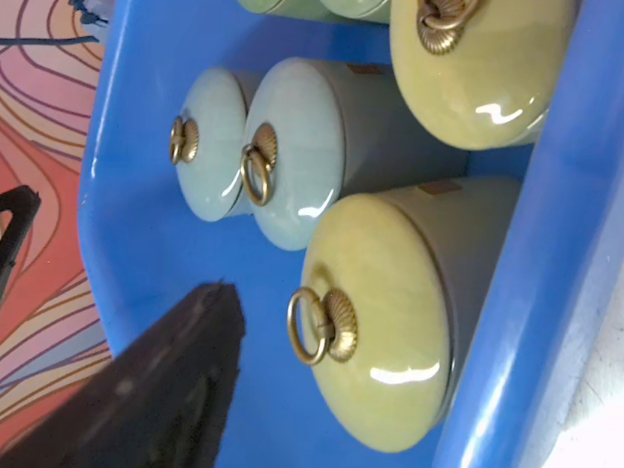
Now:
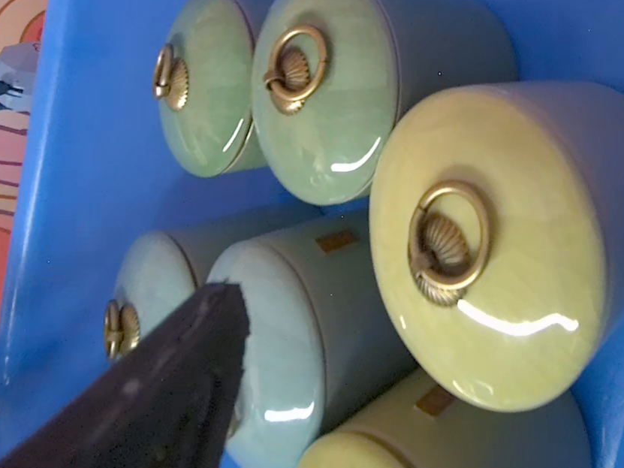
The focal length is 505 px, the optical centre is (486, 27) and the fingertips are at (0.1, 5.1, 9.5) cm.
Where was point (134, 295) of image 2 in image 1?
[196, 113]
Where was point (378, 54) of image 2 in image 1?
out of view
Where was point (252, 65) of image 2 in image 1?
out of view
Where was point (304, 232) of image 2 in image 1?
[338, 61]
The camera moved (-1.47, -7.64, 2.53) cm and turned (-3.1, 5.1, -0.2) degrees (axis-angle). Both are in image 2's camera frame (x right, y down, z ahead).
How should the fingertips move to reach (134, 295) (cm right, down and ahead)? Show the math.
In image 1: (196, 113)
Lens distortion: small
Without the rotation = (196, 113) rotated by (3.1, -5.1, 0.2) degrees = (135, 88)
Disparity in y = 88 − 295 = -207 px
Pixels from centre = 88 − 27 = 61 px
Depth = (focal length × move down − pixels from centre × move ahead) ÷ disparity = (505 × (-7.64) − 61 × 2.53) ÷ (-207) = (-3858.2 − 154.33) ÷ (-207) = -4012.53 ÷ (-207) = 19.4 cm
Right of the camera ≈ -13.5 cm
Down from the camera ≈ 9.6 cm
Offset = (right, down, depth) − fingertips = (-13.5, 9.6, 19.4) − (0.1, 5.1, 9.5) = (-13.6, 4.5, 9.9) cm
Would the fingertips close on that exact spot? no
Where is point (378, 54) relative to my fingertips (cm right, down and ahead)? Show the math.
In image 1: out of view, so can't triangulate
Estimated depth ≈ 15.8 cm
Right of the camera = (x − centre x) × depth ÷ focal length = (378 − 486) × 15.8 ÷ 505 = -3.4 cm
Down from the camera = (y − centre y) × depth ÷ focal length = (54 − 27) × 15.8 ÷ 505 = 0.8 cm
Offset = (right, down, depth) − fingertips = (-3.4, 0.8, 15.8) − (0.1, 5.1, 9.5) = (-3.5, -4.3, 6.3) cm
Would the fingertips close on that exact spot? no
